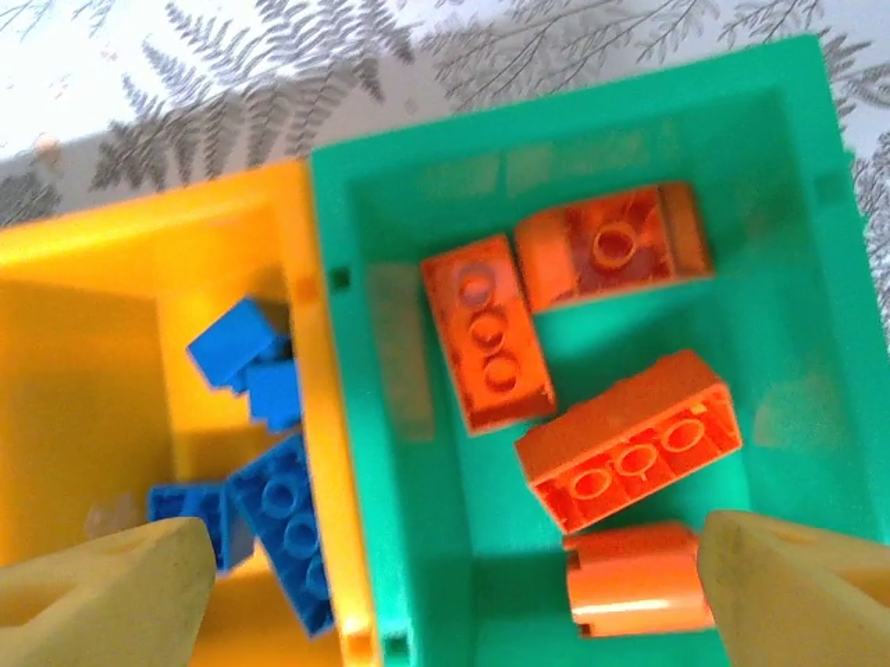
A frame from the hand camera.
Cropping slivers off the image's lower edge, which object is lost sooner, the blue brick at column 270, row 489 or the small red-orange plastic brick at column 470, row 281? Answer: the blue brick
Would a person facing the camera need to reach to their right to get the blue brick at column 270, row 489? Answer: yes
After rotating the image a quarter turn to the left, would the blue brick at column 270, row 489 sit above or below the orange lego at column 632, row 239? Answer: below
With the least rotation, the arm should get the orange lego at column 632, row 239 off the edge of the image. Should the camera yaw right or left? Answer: left
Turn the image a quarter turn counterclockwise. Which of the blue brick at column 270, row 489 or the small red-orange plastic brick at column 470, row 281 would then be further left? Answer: the small red-orange plastic brick
